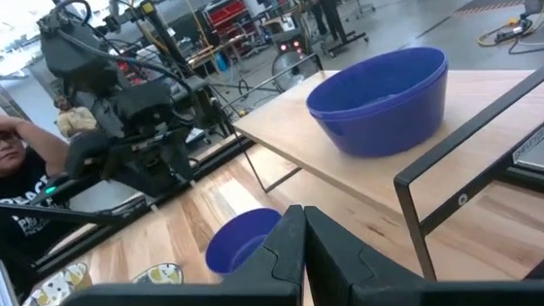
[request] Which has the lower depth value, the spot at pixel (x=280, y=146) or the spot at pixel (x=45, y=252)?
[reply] spot at pixel (x=280, y=146)
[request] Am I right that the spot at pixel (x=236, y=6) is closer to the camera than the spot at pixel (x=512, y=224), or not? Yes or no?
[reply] no
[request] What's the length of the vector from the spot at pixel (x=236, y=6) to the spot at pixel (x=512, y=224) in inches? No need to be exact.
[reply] 173
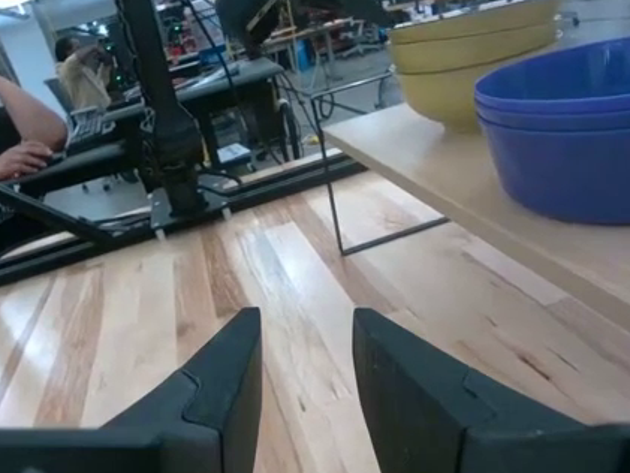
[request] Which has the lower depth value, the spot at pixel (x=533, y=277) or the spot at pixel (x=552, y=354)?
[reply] spot at pixel (x=552, y=354)
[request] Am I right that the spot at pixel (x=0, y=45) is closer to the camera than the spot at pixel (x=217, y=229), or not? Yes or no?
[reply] no
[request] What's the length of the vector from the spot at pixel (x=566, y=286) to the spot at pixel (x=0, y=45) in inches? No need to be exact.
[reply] 187
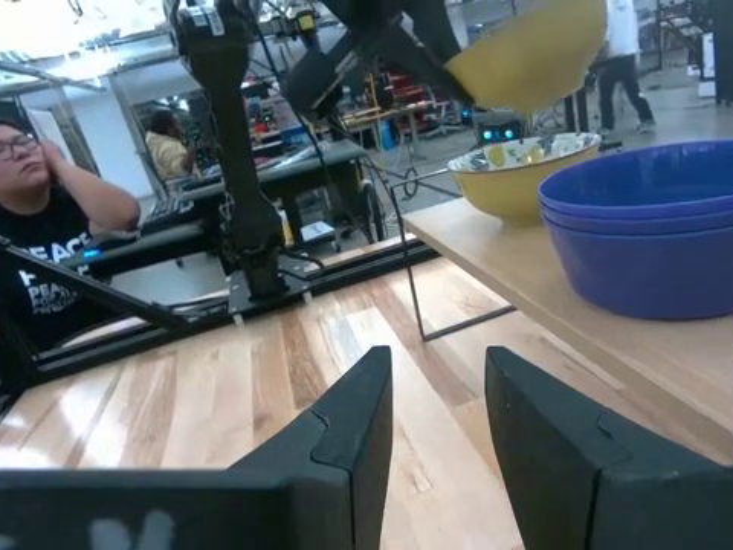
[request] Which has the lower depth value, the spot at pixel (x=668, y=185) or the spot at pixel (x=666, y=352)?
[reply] spot at pixel (x=666, y=352)
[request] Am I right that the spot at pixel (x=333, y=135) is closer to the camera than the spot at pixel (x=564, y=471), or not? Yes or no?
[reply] no
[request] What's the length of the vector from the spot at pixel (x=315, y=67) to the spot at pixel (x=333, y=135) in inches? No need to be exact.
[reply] 55
